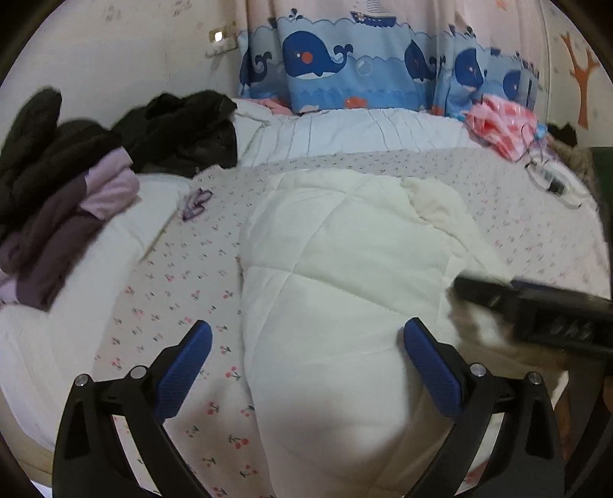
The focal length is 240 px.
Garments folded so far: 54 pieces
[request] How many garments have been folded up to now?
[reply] 54 pieces
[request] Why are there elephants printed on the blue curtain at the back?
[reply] They're whales, not elephants.
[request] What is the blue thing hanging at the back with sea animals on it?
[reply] A curtain.
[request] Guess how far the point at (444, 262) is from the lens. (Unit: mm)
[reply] 153
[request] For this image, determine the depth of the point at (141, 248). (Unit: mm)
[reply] 335
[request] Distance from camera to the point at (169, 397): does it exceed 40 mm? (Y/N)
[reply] Y
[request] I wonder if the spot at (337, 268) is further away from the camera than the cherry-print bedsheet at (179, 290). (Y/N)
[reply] N
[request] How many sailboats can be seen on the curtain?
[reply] There is one sailboat on the curtain.
